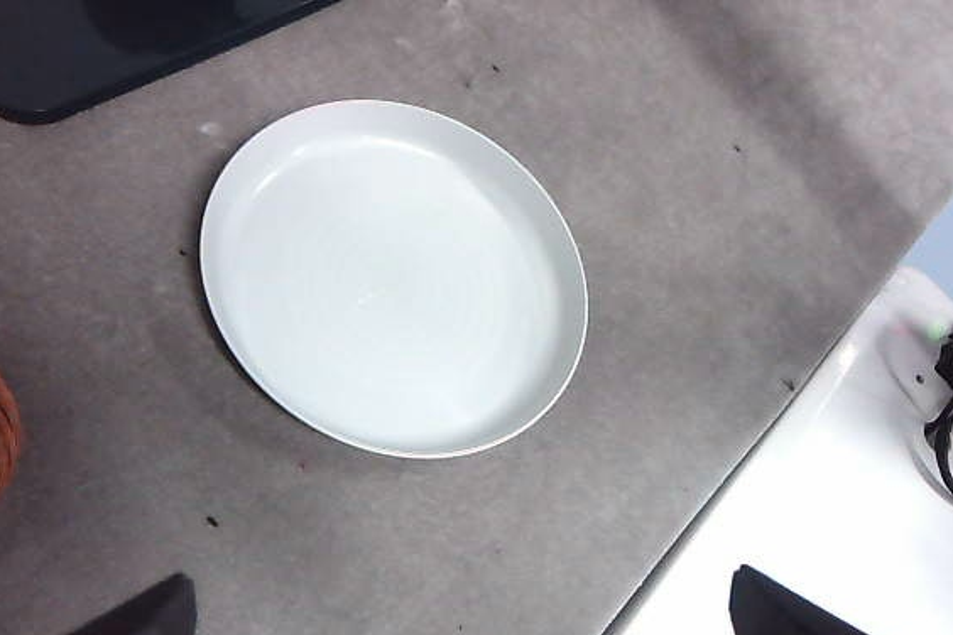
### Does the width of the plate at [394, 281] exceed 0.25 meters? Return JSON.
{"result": false}

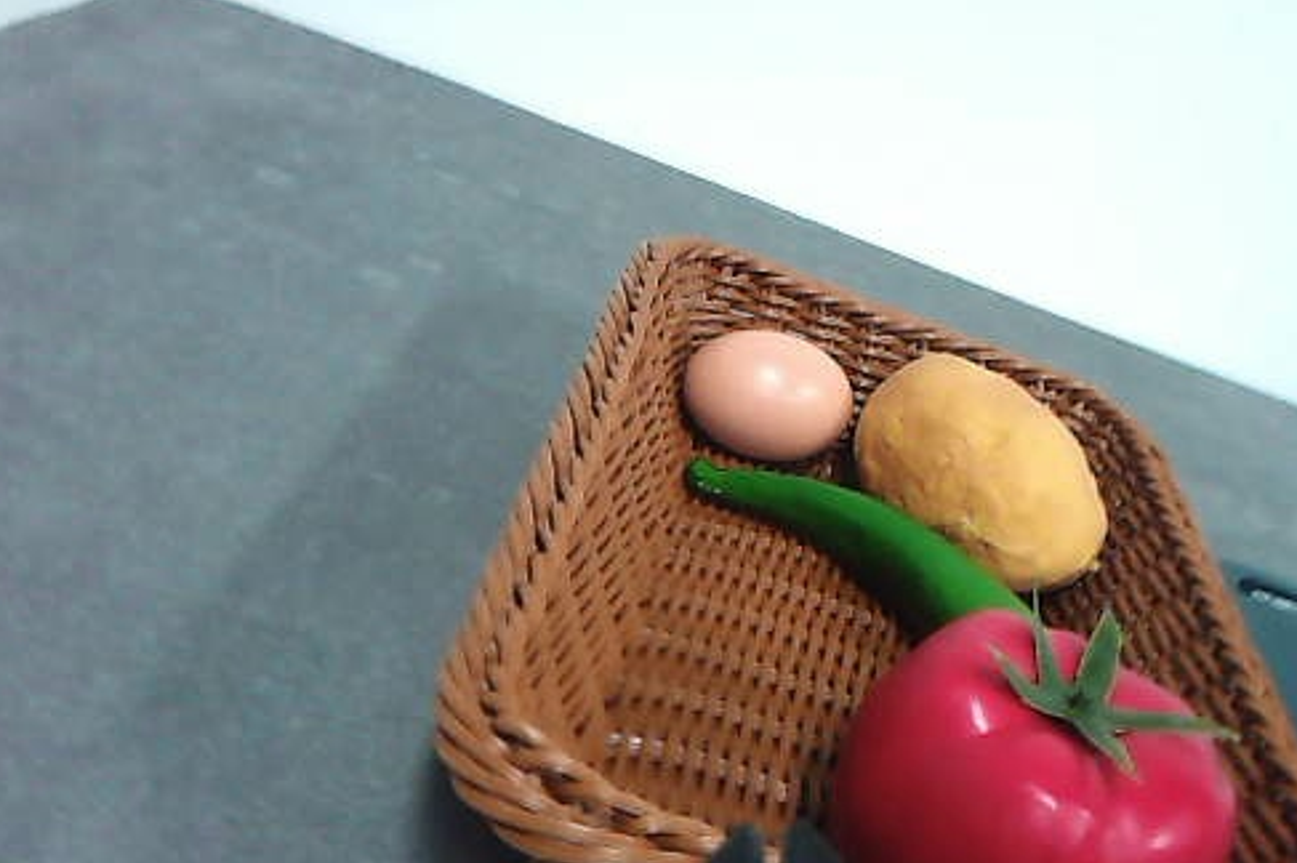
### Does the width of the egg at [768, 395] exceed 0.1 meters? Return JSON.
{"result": false}

